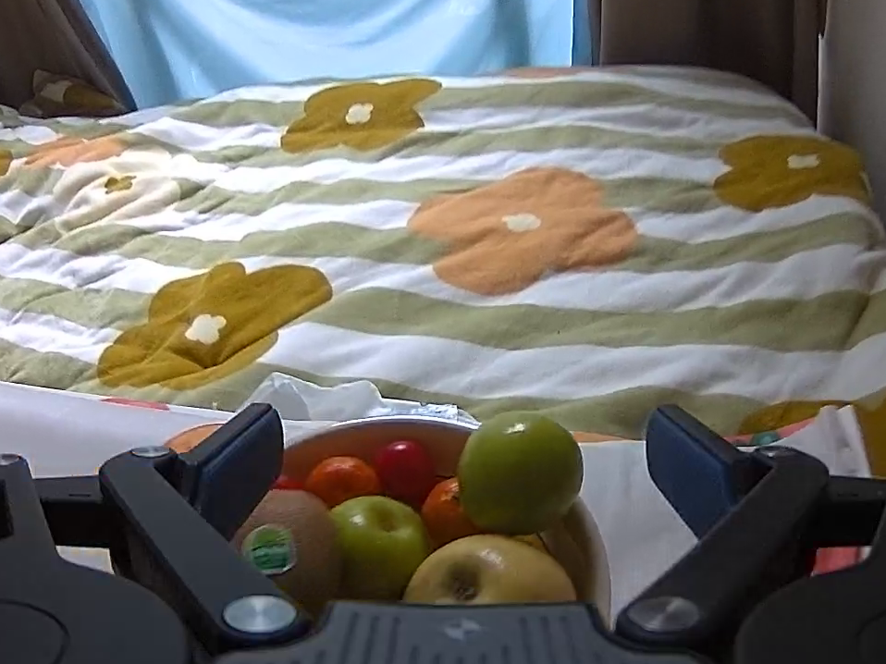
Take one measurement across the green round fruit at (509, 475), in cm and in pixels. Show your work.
True span ≈ 5.4 cm
Edges: (455, 475), (583, 475)
Span in the image = 583 - 455 = 128 px
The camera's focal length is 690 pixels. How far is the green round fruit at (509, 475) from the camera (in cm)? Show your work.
Distance = focal length · true span / span in the image = 690 · 5.4 / 128 = 29.1 cm
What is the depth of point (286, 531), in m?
0.24
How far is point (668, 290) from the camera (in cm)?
73.7
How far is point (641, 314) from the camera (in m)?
0.71
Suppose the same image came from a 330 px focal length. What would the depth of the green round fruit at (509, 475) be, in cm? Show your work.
Distance = focal length · true span / span in the image = 330 · 5.4 / 128 = 13.9 cm
